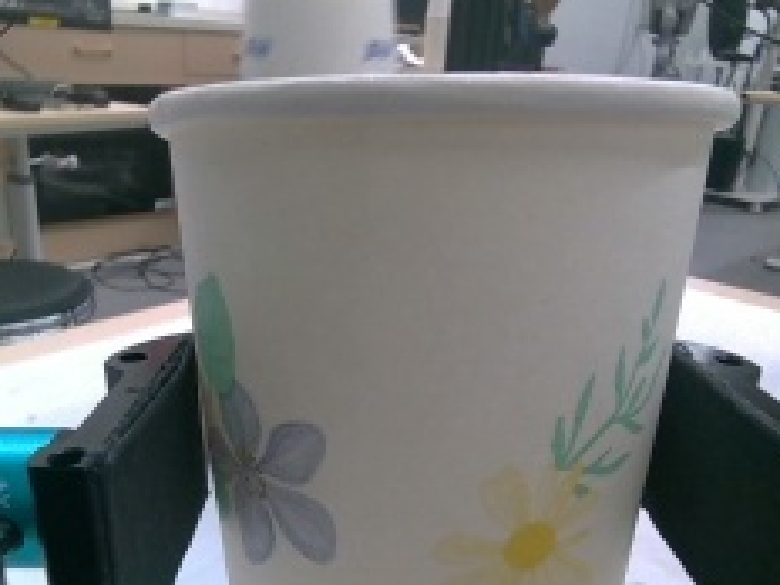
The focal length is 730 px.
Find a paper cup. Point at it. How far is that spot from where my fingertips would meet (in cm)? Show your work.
Where the fingertips would meet: pixel (423, 419), depth ≈ 11.2 cm
Paper cup: pixel (317, 25), depth ≈ 24.1 cm
Ahead = object depth - fingertip depth = 24.1 - 11.2 = 12.9 cm
Right of the fingertips ≈ -2.3 cm
Down from the fingertips ≈ -12.3 cm
Total distance = √(ahead² + right² + down²) = √(12.9² + (-2.3)² + (-12.3)²) = 18.0 cm
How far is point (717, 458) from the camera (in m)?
0.077
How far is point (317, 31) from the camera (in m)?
0.242
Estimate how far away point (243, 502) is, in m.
0.078
